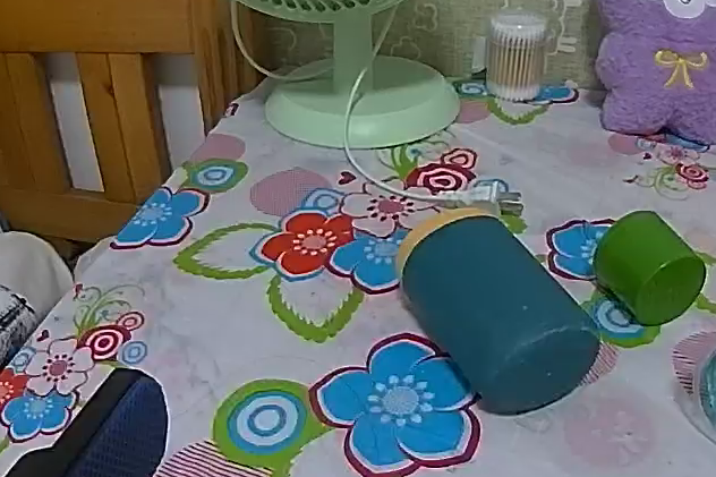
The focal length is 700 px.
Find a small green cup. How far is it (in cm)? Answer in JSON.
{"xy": [649, 267], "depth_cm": 36.6}
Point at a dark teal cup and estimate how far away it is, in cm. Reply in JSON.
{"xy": [496, 313], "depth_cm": 31.6}
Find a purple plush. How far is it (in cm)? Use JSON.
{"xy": [678, 22], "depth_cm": 55.6}
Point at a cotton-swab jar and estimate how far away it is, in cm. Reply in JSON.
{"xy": [519, 56], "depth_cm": 64.1}
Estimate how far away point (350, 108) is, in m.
0.563
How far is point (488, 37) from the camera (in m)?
0.648
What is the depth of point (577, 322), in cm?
31.1
